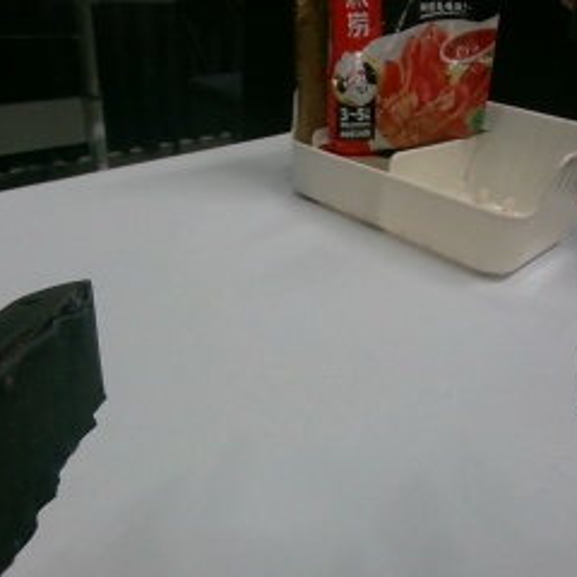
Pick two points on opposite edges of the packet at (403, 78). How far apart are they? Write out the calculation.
Physical span: about 13.3 cm
Edges: (330, 78), (489, 78)
Span in pixels = 489 - 330 = 159 px
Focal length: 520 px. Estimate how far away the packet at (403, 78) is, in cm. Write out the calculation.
Depth = focal length * physical span / span in pixels = 520 * 13.3 / 159 = 43.5 cm
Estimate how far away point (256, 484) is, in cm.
21.0
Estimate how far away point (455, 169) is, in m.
0.466
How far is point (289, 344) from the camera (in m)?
0.290
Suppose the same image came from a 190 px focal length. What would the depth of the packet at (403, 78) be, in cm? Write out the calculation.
Depth = focal length * physical span / span in pixels = 190 * 13.3 / 159 = 15.9 cm
